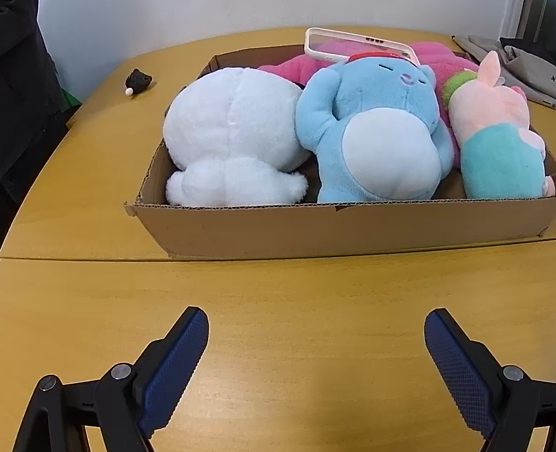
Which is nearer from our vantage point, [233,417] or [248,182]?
[233,417]

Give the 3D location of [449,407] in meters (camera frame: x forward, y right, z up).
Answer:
(0.181, 0.138, -0.154)

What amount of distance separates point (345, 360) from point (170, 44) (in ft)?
3.357

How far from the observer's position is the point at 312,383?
0.217 m

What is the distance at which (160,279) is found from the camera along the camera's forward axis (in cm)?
29.6

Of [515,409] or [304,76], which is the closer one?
[515,409]

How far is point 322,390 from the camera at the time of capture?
21.2 cm

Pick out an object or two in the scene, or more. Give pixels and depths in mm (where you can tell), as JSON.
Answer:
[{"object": "pink-and-teal plush", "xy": [497, 141], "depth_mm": 217}, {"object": "pink plush", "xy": [435, 53]}, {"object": "white plush", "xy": [229, 136], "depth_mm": 252}, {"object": "grey cloth bag", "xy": [536, 79], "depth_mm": 431}, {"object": "small black toy", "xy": [138, 81], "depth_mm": 571}, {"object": "shallow cardboard box", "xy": [344, 228], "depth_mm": 243}]

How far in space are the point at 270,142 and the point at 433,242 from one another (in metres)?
0.185

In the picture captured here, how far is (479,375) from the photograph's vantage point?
0.060 meters

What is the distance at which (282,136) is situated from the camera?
0.868ft

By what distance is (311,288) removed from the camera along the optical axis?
26.8 centimetres

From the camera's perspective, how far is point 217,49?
27.76 inches

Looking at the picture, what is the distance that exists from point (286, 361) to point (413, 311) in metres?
0.121

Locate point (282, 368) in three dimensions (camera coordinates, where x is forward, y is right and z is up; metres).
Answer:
(0.228, 0.001, -0.120)

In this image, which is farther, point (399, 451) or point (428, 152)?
point (428, 152)

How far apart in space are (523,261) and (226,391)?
33.3 centimetres

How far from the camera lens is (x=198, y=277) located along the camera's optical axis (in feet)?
0.956
